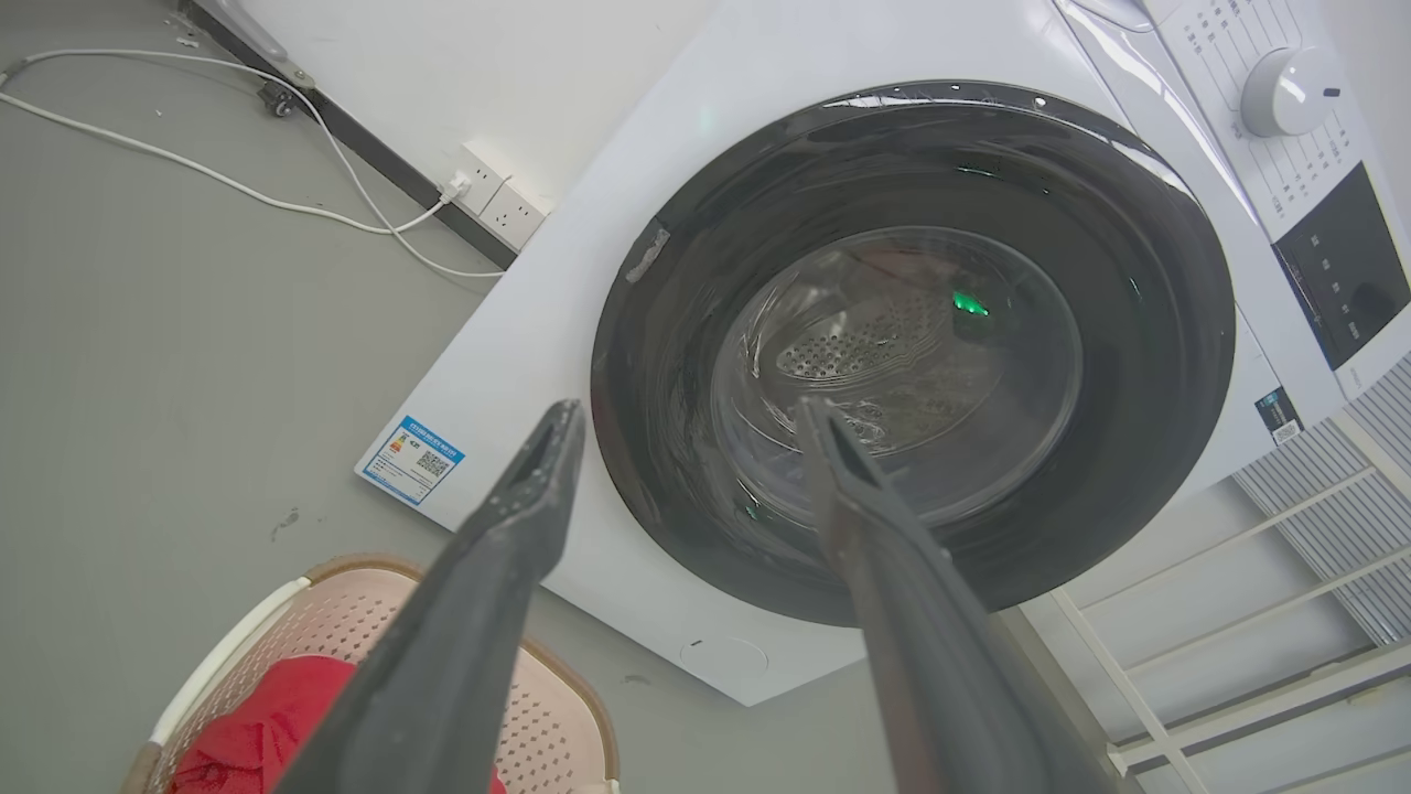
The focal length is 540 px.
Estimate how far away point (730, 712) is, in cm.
76.4
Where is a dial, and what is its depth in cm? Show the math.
Location: (1291, 95)
Opposite edges: (1289, 47), (1293, 134)
Size in the image = √((1293 - 1289)² + (134 - 47)²) = 87 px
Real size ≈ 5.9 cm
Distance from the camera = focal length × real size / size in the image = 540 × 5.9 / 87 = 36.6 cm
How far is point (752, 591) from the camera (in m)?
0.560
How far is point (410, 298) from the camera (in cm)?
87.7
